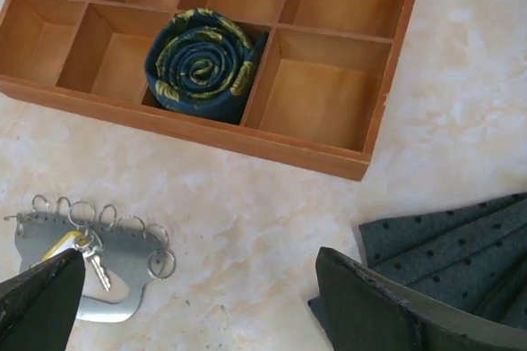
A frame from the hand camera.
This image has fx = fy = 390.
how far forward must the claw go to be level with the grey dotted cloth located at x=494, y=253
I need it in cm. 5.0 centimeters
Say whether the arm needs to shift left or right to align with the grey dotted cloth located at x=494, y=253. right
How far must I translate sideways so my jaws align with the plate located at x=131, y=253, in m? left: 0.063 meters
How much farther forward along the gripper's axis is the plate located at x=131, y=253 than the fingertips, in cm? 9.8 centimeters
